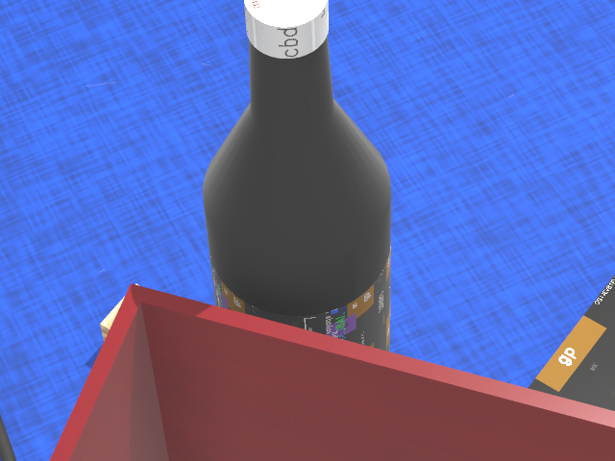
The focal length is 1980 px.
The bottle at [300, 191] sits 0.760 metres from the camera.
Of the pair the surface at [250, 397] and the surface at [165, 110], the one farther out is the surface at [165, 110].
Seen from the camera, the surface at [235, 9] lies at a depth of 1.105 metres.
Weighing the surface at [611, 243] against the surface at [222, 448] for camera distance, the nearer is the surface at [222, 448].
